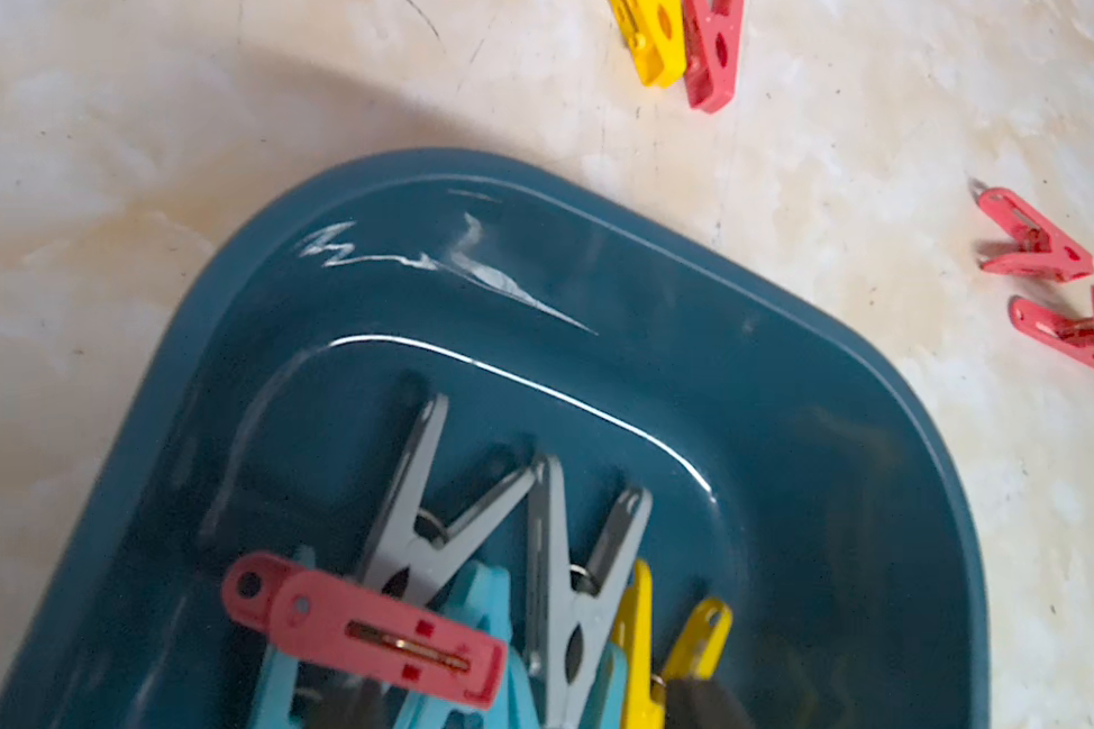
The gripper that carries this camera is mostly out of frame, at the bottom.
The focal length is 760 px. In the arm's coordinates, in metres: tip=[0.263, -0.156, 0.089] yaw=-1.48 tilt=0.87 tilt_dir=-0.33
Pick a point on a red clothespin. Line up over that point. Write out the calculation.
Red clothespin: pixel (331, 622)
Where the gripper would land: (404, 671)
Error right in the picture: about -0.015 m
Error up in the picture: about 0.008 m
Picture right, in the arm's axes = (cos(yaw), sin(yaw)) = (cos(-1.48), sin(-1.48)) = (0.091, -0.996)
Picture up, in the arm's axes = (-sin(yaw), cos(yaw)) = (0.996, 0.091)
Move = error right * picture right + error up * picture up = -0.015 * (0.091, -0.996) + 0.008 * (0.996, 0.091) = (0.007, 0.016) m
Target = tip + move = (0.263, -0.156) + (0.007, 0.016) = (0.270, -0.140) m
Distance to move = sqrt(0.007^2 + 0.016^2) = 0.017 m
Lined up before moving (within 0.02 m)? 0.017 < 0.02, so yes
